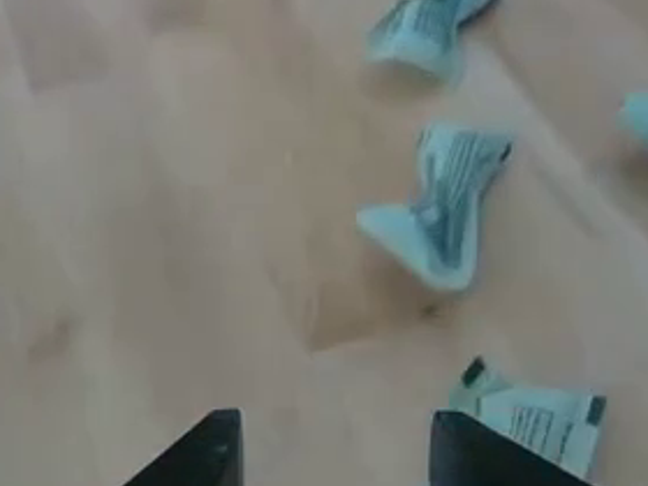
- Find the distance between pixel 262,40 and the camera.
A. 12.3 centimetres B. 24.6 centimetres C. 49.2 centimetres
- B.
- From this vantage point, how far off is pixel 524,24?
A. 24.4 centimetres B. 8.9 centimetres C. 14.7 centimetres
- A.
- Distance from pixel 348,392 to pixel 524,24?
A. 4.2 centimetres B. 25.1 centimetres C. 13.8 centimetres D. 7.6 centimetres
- C.
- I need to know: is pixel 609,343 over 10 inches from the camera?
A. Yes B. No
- B.
